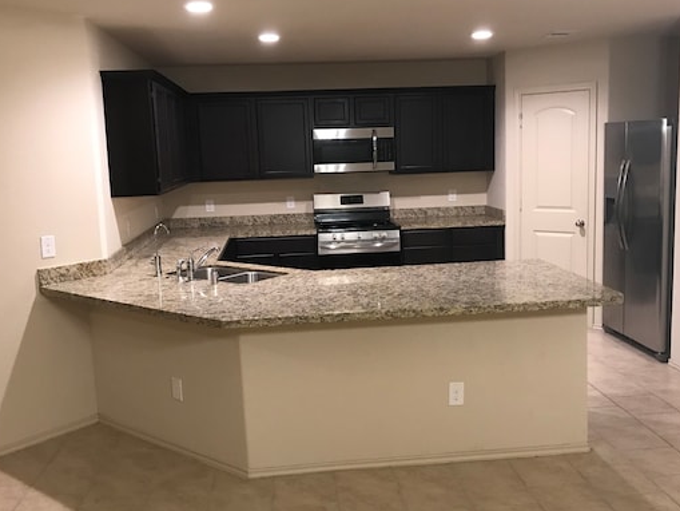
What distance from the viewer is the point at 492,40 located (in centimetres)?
536

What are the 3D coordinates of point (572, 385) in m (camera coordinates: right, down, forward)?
(1.16, 0.65, 3.53)

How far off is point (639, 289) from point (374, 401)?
2.71 meters

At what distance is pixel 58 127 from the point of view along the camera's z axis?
3.98m

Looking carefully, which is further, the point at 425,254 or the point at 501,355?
the point at 425,254

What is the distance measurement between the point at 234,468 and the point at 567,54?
414cm

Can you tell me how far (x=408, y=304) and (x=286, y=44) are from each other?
2772 mm

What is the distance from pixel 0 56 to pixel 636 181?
4162mm

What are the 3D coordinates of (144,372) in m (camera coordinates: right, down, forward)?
(-1.05, 0.63, 3.88)

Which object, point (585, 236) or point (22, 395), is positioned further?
point (585, 236)

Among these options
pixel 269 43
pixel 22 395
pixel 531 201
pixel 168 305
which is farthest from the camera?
pixel 531 201

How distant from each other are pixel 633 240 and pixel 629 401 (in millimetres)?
1435

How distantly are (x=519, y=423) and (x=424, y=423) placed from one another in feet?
1.57

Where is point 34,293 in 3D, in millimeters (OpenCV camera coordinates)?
(-1678, 209, 3967)

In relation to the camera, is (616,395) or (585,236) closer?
(616,395)

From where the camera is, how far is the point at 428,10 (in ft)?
13.3

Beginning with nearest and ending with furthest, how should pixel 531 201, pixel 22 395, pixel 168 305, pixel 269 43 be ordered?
pixel 168 305
pixel 22 395
pixel 269 43
pixel 531 201

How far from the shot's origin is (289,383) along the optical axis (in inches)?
133

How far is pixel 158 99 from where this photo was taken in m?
4.64

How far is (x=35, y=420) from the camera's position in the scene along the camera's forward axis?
13.3 feet

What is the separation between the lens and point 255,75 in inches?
257

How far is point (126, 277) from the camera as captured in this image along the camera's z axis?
4131mm

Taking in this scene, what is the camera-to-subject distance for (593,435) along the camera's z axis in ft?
12.4
